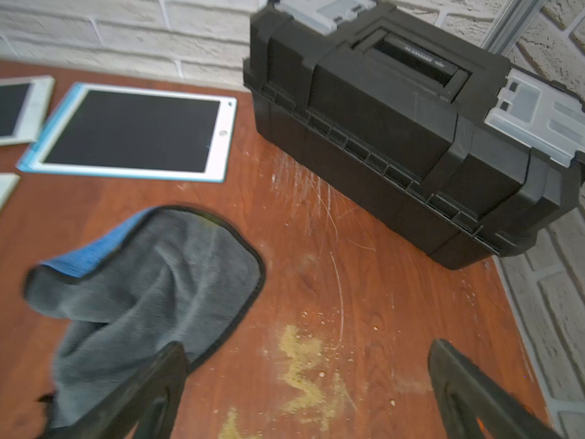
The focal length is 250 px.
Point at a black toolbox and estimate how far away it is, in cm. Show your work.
Pixel: (446, 139)
Edges: (250, 54), (571, 208)
Span in pixels = √((571 - 250)² + (208 - 54)²) = 356 px
True span ≈ 35.9 cm
Depth = focal length · true span / span in pixels = 250 · 35.9 / 356 = 25.2 cm
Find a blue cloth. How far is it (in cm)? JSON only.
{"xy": [80, 261], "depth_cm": 27.5}
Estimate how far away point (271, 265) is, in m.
0.320
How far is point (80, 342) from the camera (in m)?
0.226
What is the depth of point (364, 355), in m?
0.290
